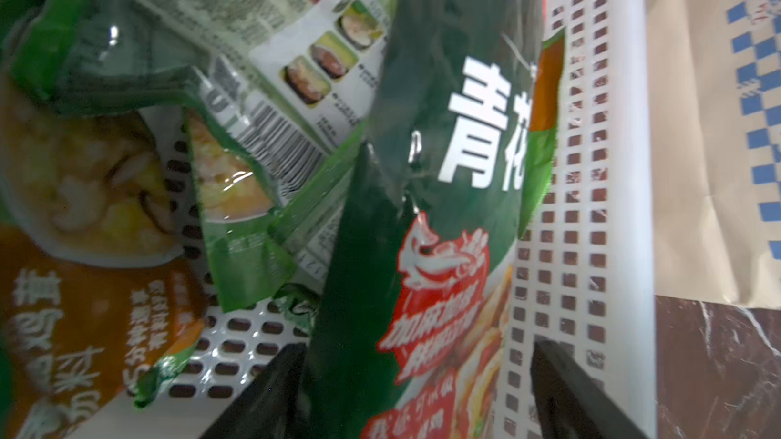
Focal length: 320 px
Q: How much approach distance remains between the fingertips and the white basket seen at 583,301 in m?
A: 0.053
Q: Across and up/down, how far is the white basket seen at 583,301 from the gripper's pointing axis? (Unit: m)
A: right by 0.079; down by 0.034
